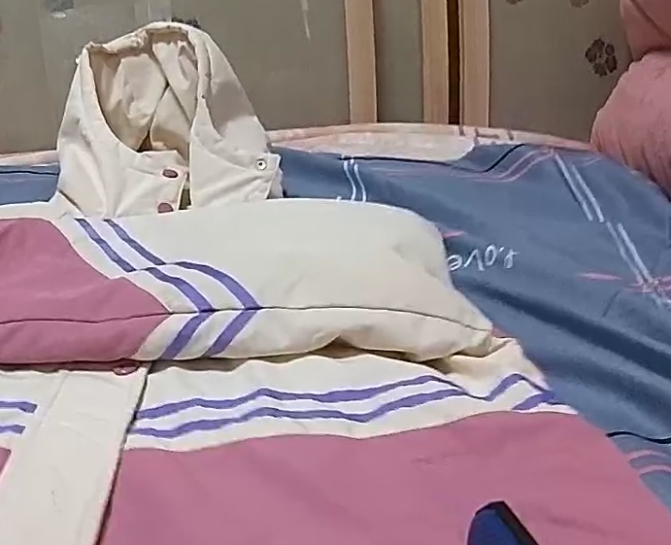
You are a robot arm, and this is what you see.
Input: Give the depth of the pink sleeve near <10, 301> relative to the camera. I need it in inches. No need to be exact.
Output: Roughly 13 in from the viewpoint.
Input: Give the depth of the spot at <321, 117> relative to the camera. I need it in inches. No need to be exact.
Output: Roughly 44 in from the viewpoint.
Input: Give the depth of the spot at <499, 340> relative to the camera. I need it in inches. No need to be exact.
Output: Roughly 14 in from the viewpoint.
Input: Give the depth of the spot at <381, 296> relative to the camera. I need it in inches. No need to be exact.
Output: Roughly 14 in from the viewpoint.
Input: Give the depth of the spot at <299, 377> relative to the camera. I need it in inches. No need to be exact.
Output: Roughly 12 in from the viewpoint.
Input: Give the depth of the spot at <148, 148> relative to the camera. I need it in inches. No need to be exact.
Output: Roughly 27 in from the viewpoint.
